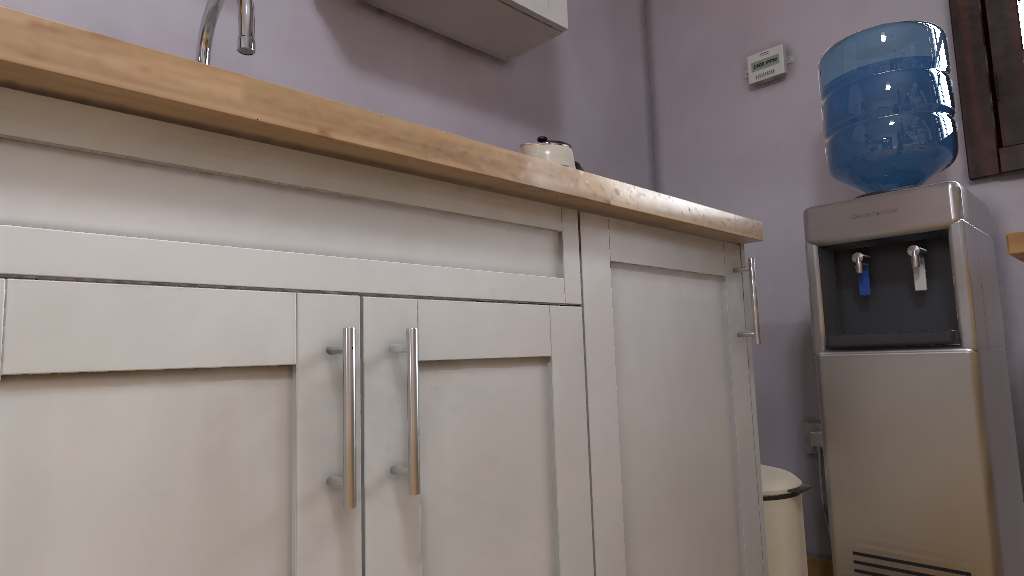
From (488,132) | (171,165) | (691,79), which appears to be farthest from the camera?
(691,79)

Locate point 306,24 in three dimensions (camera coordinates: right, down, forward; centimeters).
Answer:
(-42.5, -54.5, 129.8)

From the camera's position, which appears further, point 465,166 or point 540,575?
point 540,575

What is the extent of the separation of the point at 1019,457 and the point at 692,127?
1.255 meters

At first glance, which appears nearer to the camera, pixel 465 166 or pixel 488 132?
pixel 465 166

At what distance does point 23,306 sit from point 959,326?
1.471 m

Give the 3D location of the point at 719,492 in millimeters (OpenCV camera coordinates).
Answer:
(379, 373, 1147)

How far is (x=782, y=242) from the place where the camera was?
72.68 inches

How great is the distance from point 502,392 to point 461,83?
102.6 centimetres

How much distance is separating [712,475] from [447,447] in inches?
24.29

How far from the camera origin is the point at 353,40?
4.507 feet

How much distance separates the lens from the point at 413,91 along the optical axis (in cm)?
147.5

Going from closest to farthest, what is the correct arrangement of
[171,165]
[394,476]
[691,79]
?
[171,165] < [394,476] < [691,79]

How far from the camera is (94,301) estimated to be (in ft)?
1.622

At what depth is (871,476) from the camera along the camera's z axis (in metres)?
1.335

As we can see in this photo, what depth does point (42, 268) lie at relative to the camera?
473mm

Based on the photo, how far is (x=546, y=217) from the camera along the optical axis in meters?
0.879

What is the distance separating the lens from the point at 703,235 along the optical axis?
1.191 metres

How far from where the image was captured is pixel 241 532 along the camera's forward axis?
1.841 feet

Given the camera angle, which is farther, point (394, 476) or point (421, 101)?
point (421, 101)

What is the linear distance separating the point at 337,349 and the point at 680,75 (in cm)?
185.5

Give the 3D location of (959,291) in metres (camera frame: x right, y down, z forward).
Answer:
(0.886, 0.007, 1.244)

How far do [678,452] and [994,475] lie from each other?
2.173 ft
